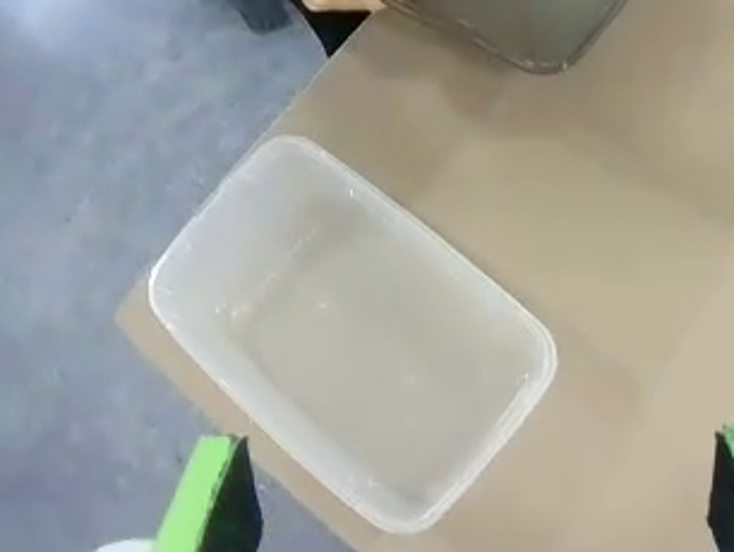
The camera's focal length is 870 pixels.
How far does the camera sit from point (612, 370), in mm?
approx. 743 millimeters

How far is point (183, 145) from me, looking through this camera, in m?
approx. 1.931 meters

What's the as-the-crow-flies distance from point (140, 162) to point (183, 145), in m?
approx. 0.113 meters

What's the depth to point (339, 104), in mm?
approx. 871 millimeters

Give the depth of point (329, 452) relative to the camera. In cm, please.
approx. 75.9 centimeters

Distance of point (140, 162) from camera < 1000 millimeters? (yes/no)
no

